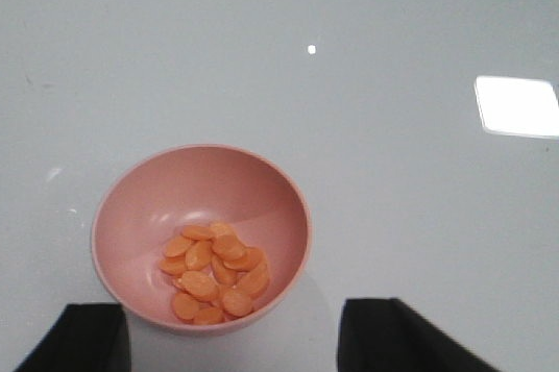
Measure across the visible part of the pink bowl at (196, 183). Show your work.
Real size ≈ 13.7 cm
Opposite edges: (92, 239), (310, 239)
Apparent size = 310 - 92 = 218 px
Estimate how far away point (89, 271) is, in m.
0.364
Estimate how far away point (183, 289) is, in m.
0.338
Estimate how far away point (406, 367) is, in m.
0.091
